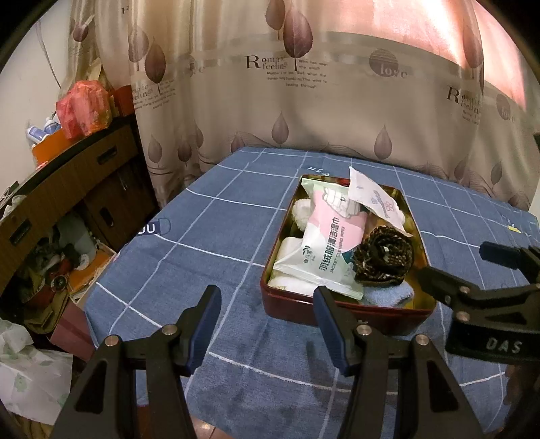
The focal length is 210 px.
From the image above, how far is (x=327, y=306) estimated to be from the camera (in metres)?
0.091

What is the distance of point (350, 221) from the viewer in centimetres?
20.4

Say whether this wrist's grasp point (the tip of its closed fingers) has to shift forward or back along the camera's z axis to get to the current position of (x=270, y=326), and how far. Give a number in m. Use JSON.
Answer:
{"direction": "forward", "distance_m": 0.064}

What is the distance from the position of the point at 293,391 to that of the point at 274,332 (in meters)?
0.065

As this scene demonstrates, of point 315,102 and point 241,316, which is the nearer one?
point 241,316

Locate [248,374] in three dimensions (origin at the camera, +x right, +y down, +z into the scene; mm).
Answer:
(-17, 129, 156)

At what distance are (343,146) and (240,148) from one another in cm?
30.0

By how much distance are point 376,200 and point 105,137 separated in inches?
31.97

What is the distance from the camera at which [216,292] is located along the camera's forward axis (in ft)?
0.335

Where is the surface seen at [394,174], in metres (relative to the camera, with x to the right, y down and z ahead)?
(0.321, -0.146, 0.436)

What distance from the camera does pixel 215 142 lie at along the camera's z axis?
1.940ft

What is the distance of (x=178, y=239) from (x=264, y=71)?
47.6 centimetres

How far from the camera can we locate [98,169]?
0.523 meters

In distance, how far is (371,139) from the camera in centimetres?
44.5

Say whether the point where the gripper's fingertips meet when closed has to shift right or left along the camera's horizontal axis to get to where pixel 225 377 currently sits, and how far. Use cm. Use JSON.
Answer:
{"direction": "left", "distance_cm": 3.7}

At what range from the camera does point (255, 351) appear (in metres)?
0.174

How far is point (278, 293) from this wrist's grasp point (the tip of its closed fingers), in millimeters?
49

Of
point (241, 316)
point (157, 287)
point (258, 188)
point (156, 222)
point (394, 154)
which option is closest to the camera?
point (241, 316)

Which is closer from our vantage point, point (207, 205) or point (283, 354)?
point (283, 354)

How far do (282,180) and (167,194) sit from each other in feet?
1.554

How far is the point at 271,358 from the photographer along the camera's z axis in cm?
16.8

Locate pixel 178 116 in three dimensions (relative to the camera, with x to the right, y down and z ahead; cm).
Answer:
(-29.7, -38.8, 57.1)

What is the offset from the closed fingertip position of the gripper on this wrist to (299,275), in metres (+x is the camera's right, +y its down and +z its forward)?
(0.033, 0.007, 0.068)

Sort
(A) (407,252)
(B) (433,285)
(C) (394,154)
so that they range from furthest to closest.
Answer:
(C) (394,154), (A) (407,252), (B) (433,285)

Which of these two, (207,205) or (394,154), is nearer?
(207,205)

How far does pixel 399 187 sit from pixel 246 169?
1.178ft

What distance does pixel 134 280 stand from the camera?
0.243 meters
